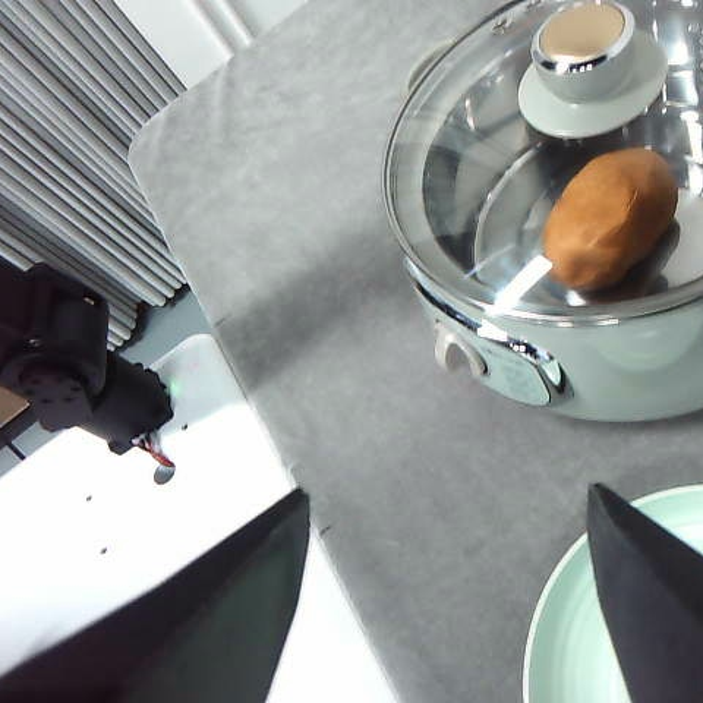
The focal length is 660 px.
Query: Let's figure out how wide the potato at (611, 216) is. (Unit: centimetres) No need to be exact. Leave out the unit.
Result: 6
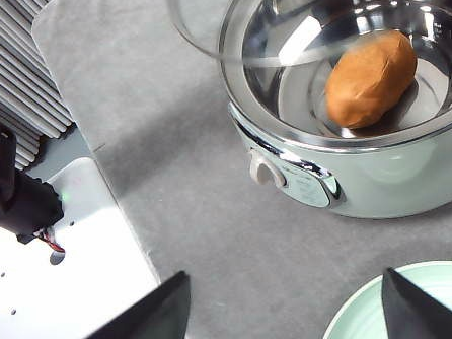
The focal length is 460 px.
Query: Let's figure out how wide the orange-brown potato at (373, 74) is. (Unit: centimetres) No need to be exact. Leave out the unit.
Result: 6
